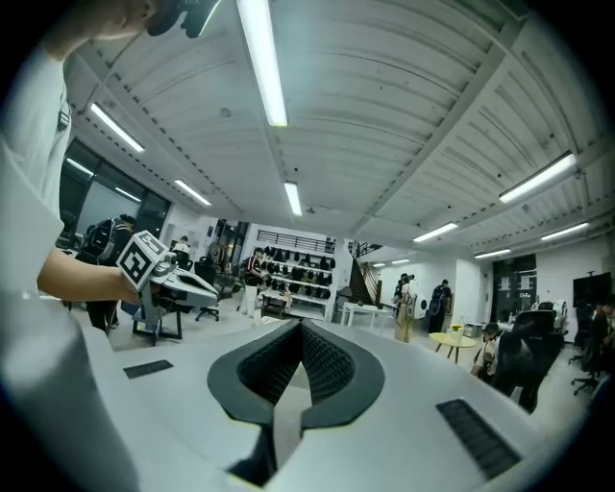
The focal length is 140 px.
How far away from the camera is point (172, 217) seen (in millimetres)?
3668

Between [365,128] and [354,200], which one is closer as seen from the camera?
[365,128]

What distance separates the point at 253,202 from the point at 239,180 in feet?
3.321

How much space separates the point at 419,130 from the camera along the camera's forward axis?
1088mm

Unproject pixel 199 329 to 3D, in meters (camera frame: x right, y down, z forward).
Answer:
(-1.760, 1.387, 1.923)

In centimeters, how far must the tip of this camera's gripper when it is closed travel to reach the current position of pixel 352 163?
234.5

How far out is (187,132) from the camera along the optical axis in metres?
1.543

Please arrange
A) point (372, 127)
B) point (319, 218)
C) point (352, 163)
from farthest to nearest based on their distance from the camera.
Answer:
point (319, 218) → point (352, 163) → point (372, 127)

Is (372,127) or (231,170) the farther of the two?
(231,170)

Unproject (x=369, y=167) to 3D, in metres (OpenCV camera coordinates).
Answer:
(0.976, -1.185, 1.921)

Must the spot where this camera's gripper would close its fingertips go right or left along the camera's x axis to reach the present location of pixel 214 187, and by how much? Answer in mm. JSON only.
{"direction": "left", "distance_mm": 2310}

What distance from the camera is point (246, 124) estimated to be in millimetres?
1502

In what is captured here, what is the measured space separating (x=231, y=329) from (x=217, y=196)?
342.8 centimetres

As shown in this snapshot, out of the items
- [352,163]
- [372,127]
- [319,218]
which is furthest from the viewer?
[319,218]

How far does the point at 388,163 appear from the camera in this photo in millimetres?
1732

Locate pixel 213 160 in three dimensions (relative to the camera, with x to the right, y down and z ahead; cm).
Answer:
(-173.8, -164.0, 228.2)

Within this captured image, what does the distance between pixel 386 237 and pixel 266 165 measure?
4.140 metres

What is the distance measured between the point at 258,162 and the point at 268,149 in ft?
2.595

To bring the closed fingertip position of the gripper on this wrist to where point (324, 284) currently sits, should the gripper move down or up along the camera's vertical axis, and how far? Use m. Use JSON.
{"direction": "down", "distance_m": 0.994}

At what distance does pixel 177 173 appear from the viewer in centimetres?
261.7

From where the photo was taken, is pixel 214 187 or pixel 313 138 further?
pixel 214 187

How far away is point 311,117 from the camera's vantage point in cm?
133.5

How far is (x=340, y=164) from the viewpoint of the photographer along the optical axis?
2.013 m

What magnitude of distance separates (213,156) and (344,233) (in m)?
4.018

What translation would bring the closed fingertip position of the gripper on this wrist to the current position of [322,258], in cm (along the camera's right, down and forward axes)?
(49.3, 26.5, 382.3)

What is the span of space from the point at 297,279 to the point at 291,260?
1.721 feet

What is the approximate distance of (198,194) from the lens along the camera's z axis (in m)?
2.958
